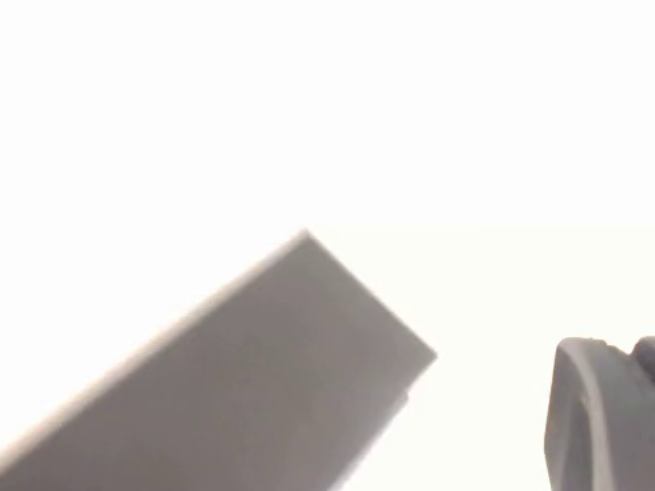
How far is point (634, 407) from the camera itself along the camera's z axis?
0.294 ft

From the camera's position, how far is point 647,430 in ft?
0.278

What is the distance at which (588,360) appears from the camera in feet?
0.337

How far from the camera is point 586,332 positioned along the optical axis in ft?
1.047

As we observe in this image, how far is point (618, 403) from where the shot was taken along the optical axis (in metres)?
0.090

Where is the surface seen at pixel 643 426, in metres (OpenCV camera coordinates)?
(0.033, 0.019, 0.086)

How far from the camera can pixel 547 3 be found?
1.403 ft

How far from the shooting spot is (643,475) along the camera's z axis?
7.5cm

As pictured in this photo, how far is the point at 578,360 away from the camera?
4.06 inches

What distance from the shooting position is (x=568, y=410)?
0.099 metres
